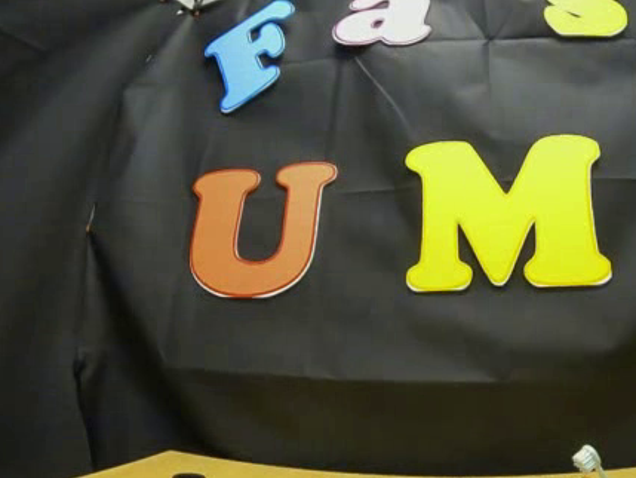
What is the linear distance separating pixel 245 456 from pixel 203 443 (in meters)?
0.099

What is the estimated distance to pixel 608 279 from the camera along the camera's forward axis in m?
0.628

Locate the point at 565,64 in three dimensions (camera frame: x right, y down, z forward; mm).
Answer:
(454, -413, 791)

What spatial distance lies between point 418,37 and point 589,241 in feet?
1.954

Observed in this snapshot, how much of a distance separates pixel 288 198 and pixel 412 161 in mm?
239

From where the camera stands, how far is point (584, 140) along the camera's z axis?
2.398 ft

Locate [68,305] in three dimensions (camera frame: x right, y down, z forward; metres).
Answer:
(-0.509, 0.123, 0.848)

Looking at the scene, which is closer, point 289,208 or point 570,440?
point 570,440

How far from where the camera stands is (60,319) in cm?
82.1

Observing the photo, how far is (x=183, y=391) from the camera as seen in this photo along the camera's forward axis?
2.682ft

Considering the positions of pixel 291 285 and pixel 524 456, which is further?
pixel 291 285

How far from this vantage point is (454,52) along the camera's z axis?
87.9 cm

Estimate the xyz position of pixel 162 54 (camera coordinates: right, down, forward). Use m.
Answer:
(-0.435, -0.539, 1.106)

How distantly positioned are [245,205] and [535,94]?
59.6 centimetres

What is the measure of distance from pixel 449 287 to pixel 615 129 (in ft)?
1.482

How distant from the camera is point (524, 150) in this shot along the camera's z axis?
75.8cm

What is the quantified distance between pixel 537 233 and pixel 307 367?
0.446 metres

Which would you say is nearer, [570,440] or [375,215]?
[570,440]

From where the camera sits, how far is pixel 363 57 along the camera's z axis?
3.115 feet

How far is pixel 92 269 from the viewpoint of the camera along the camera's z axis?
907mm

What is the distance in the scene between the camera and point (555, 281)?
656 millimetres
